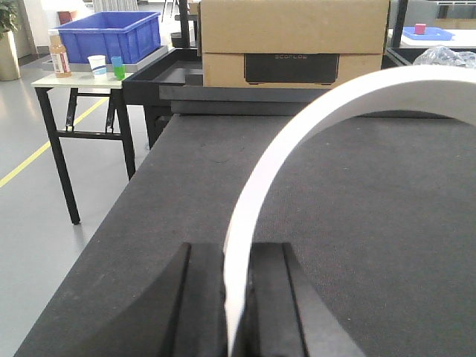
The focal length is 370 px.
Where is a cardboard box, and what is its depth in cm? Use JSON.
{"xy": [294, 36], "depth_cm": 93.1}
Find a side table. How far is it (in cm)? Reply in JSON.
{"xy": [67, 77], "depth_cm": 154.6}
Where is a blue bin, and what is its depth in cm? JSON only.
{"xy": [111, 33], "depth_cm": 150.5}
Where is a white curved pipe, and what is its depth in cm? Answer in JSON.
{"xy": [312, 115], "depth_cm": 11.1}
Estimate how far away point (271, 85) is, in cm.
99.5
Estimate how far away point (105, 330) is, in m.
0.071
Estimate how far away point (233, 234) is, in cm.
9.8
